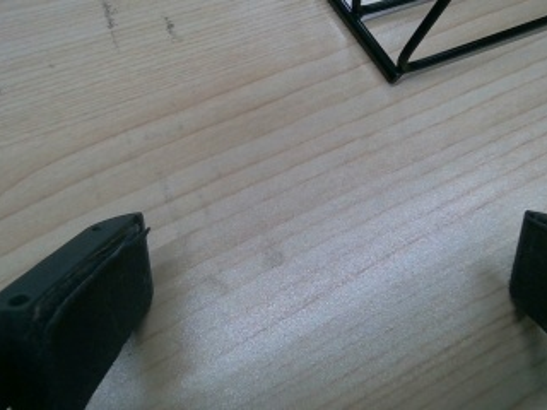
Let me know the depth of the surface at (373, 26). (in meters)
0.140 m
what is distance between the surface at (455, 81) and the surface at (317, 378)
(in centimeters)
10.8 cm
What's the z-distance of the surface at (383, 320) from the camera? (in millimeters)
95 mm
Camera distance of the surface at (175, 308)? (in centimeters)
9.9 cm
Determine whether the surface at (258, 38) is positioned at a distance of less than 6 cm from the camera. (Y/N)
N
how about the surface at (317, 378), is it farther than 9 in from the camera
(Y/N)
N
